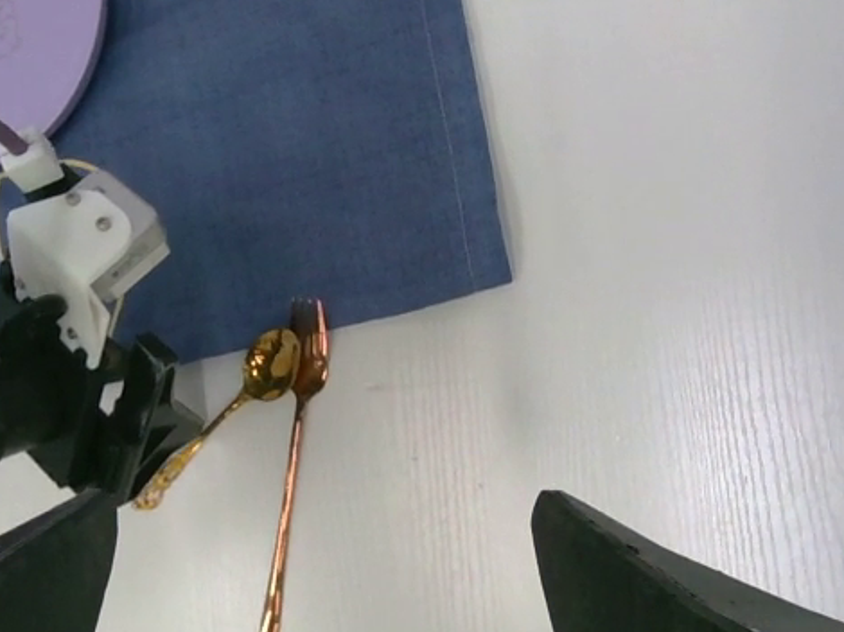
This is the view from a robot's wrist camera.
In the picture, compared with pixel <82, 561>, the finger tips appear higher.
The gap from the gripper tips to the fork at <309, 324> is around 0.264 meters.
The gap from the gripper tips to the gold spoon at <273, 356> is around 0.258 meters.
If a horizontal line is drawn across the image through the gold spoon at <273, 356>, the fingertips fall below it.
